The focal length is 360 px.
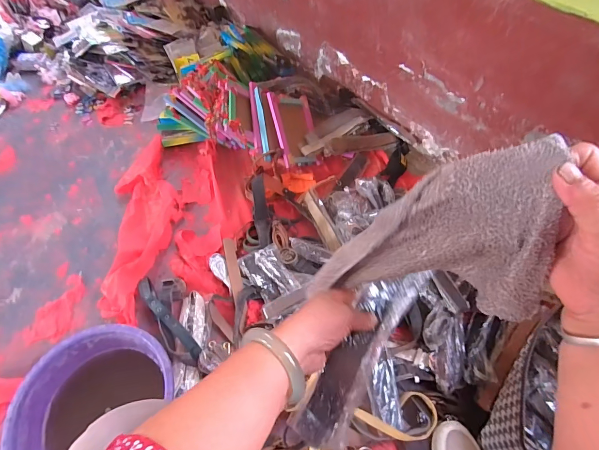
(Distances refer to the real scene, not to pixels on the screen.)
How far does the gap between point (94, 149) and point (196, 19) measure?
78.1cm

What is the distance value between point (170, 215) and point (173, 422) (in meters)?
0.803

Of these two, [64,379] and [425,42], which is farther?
[425,42]

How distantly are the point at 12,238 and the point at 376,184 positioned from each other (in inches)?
39.24

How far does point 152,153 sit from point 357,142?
2.123 ft

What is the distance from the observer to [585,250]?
234mm

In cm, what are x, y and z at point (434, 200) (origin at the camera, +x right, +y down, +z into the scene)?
(11.3, -2.0, 29.6)

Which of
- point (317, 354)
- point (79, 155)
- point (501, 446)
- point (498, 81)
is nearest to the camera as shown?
point (317, 354)

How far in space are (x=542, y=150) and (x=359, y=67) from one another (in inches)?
40.36

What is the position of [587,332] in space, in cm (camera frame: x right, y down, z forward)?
(20.4, 7.7, 25.3)

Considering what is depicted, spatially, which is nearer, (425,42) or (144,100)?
(425,42)

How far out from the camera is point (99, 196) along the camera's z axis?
1078mm

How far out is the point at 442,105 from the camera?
3.279 feet

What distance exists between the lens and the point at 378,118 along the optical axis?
117.5 centimetres

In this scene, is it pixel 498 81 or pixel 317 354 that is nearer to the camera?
pixel 317 354

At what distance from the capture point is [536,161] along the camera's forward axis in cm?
24.5

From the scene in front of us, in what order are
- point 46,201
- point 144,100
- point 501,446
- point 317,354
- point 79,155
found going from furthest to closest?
point 144,100 > point 79,155 > point 46,201 > point 501,446 > point 317,354

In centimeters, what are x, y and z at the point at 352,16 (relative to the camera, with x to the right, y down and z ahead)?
(15.7, -62.4, 106.3)

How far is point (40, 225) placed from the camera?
3.310 ft

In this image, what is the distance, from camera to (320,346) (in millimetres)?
330

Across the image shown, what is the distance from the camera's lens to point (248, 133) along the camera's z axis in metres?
1.051

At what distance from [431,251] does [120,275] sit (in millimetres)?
767

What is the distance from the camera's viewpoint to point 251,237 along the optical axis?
3.069ft
